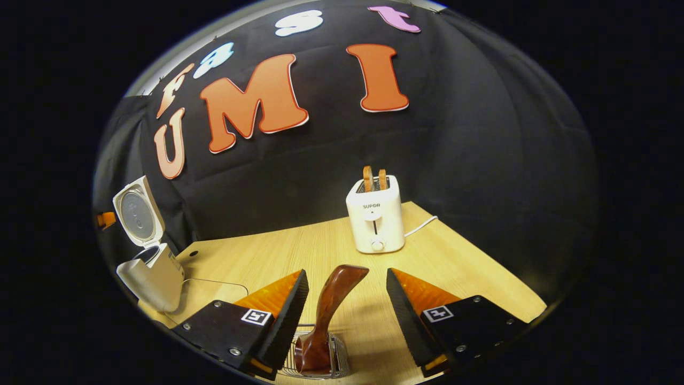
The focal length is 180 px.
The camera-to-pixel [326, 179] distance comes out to 52.3 cm.
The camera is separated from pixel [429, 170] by 53.0 cm.
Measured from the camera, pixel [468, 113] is 36.7 cm away.
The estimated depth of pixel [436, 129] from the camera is 45.9 cm.
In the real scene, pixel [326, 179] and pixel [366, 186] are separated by 15.8 cm, point to point.
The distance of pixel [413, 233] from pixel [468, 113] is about 46.3 cm.
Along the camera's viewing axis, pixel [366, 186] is 41.2 cm out.
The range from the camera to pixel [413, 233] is 43.0 cm.
